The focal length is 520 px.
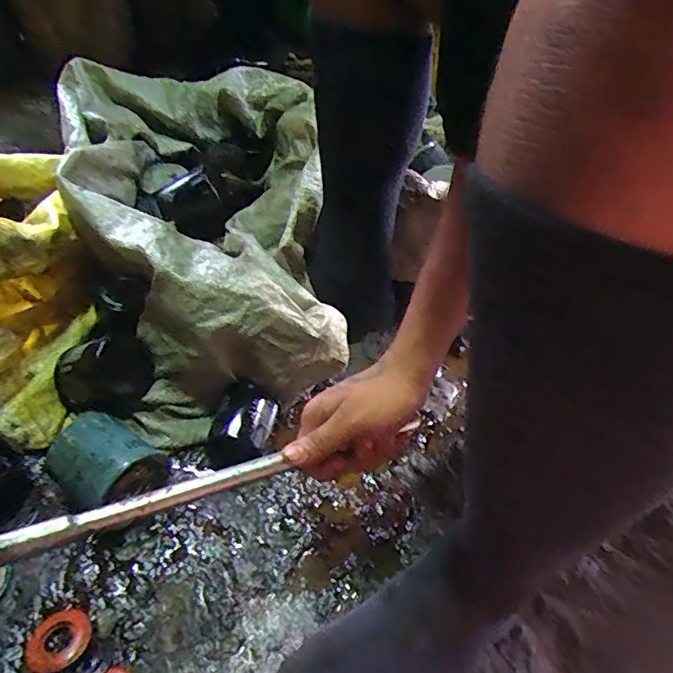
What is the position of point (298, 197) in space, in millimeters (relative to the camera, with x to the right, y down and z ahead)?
(-45, -164, 619)

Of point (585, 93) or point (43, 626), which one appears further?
point (43, 626)

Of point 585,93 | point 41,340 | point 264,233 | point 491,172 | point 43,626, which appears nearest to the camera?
point 585,93

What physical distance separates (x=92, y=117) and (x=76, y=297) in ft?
0.98

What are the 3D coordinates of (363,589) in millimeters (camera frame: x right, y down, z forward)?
(25, 238, 494)

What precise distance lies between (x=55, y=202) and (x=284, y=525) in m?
0.42

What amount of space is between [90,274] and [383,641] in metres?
0.51

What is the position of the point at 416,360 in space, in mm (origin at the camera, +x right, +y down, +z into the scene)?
(62, 19, 406)

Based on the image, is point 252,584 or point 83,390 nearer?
point 252,584

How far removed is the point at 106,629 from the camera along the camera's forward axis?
44.4cm

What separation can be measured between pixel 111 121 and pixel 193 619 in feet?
2.18

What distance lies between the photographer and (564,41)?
13.6 centimetres

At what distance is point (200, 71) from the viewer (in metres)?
1.00

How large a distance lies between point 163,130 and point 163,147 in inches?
1.01

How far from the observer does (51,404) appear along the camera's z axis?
1.880 ft

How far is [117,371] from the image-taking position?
22.76 inches

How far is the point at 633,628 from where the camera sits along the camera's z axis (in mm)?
479

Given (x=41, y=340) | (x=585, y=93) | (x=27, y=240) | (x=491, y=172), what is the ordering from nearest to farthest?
(x=585, y=93), (x=491, y=172), (x=27, y=240), (x=41, y=340)

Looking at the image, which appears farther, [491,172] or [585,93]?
[491,172]

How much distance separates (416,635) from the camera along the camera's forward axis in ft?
1.28

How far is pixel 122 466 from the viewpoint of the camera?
471 millimetres

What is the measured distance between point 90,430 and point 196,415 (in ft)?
0.40

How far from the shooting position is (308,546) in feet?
1.69
